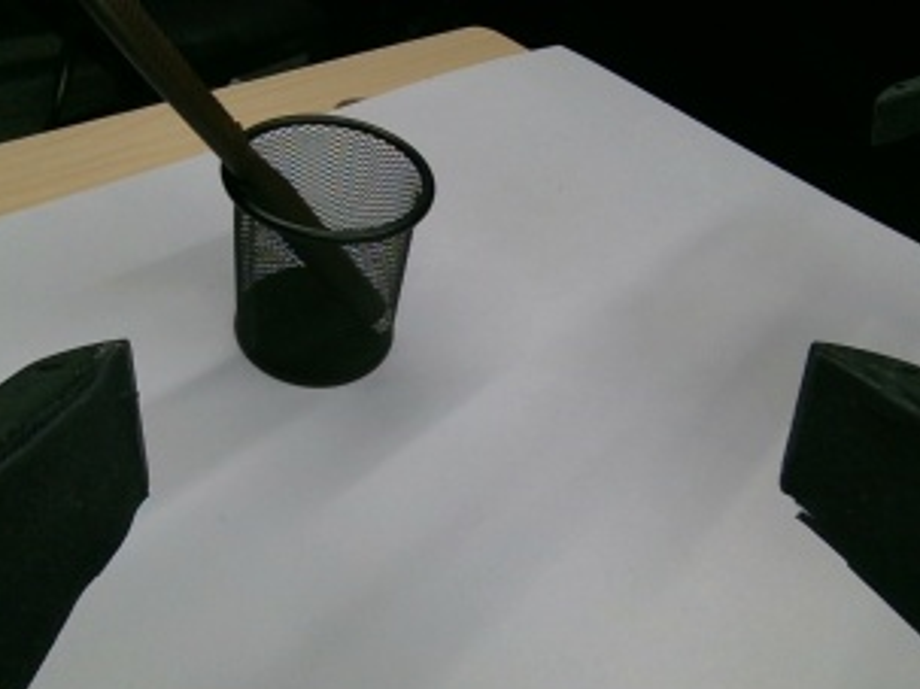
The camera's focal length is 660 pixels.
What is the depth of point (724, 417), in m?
0.365
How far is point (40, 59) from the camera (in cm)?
162.3
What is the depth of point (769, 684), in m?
0.270
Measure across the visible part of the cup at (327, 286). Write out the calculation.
Physical size ≈ 12.6 cm
Endpoints: (327, 116), (327, 383)
Apparent size = 383 - 116 = 267 px
